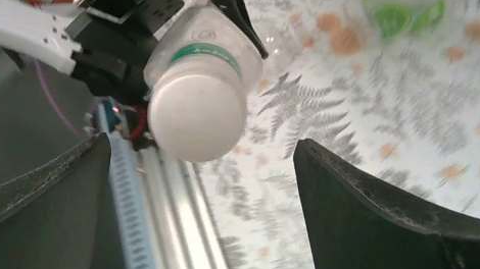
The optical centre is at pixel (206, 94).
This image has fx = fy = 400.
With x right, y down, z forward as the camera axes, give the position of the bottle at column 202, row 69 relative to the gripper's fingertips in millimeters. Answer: (0, -29, 12)
